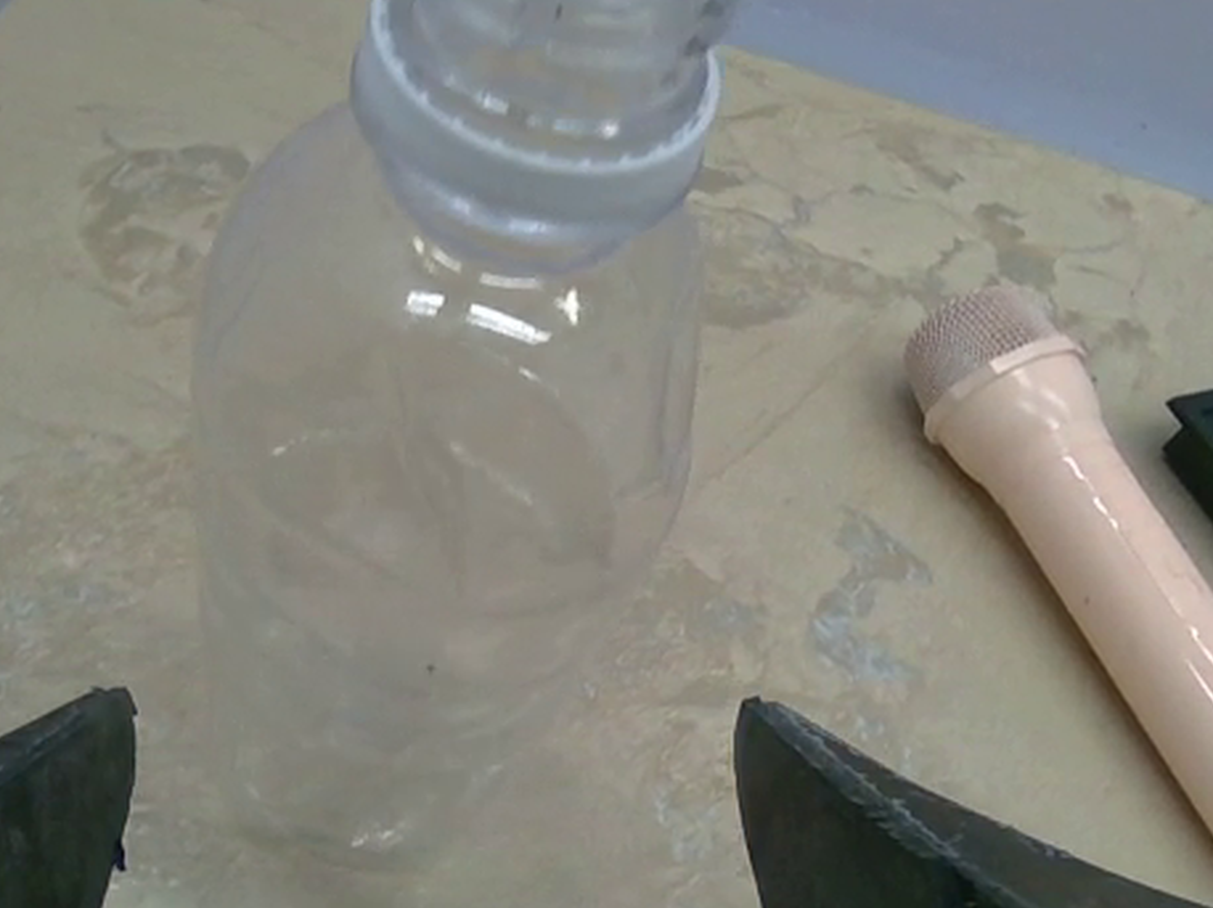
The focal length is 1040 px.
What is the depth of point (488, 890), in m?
0.241
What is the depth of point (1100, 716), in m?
0.293
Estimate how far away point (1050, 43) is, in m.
0.445
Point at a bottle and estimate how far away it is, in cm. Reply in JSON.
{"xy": [446, 401], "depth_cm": 31.4}
